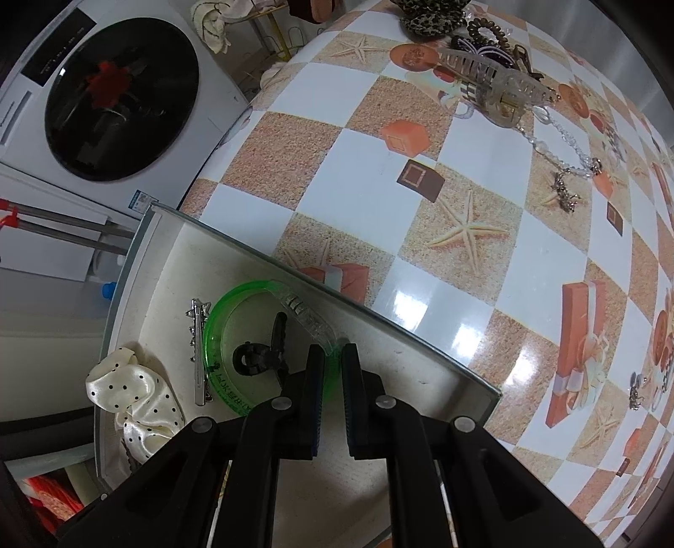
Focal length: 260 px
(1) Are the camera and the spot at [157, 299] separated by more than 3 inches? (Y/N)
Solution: Y
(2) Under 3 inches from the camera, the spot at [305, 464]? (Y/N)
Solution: N
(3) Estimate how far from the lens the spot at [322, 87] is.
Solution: Depth: 6.0 inches.
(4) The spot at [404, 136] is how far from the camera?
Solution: The camera is 5.4 inches from the spot at [404, 136].
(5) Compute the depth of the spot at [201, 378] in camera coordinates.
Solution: That's 5.3 inches.
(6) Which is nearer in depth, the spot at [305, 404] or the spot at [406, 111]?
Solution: Should be the spot at [305, 404].
